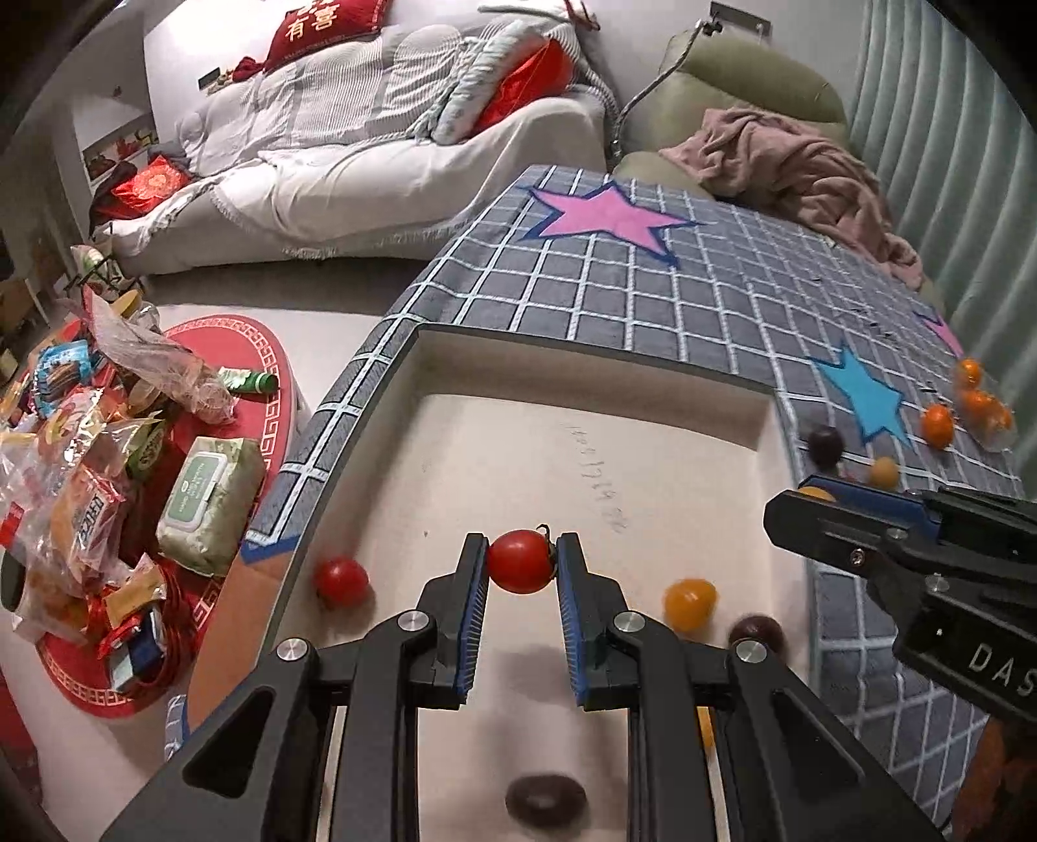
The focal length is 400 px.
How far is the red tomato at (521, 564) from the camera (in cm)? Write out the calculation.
Actual size ≈ 2.0 cm
Opposite edges: (514, 530), (528, 594)
Apparent size = sqrt((528 - 514)^2 + (594 - 530)^2) = 66 px
Distance from the camera = focal length * actual size / apparent size = 400 * 2.0 / 66 = 12.1 cm
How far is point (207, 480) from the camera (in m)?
0.333
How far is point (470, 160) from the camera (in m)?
0.770
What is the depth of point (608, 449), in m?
0.206
